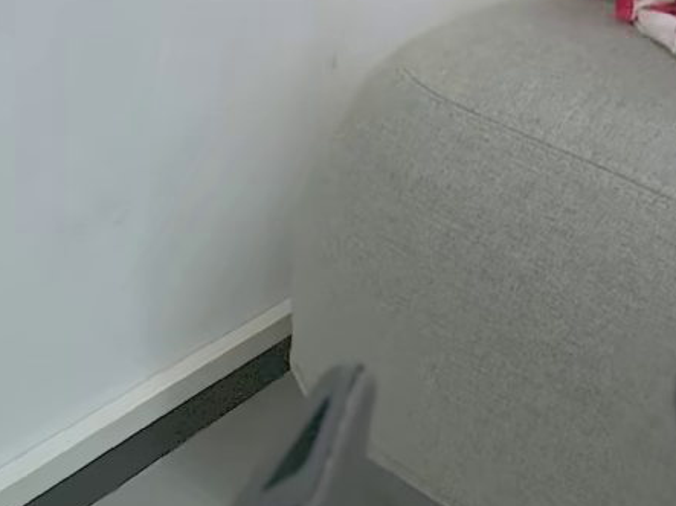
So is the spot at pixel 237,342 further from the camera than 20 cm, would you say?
Yes.
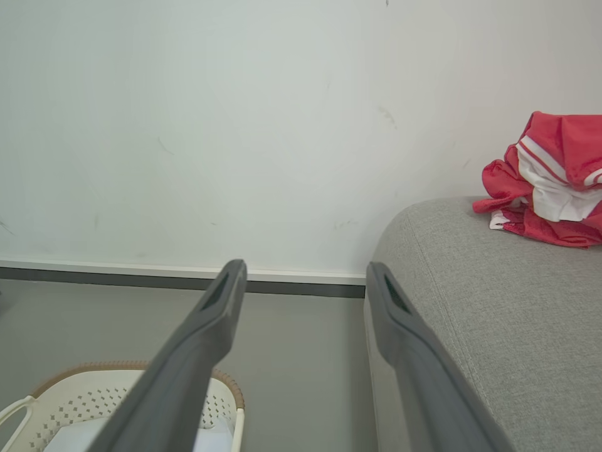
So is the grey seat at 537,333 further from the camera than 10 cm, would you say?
Yes.
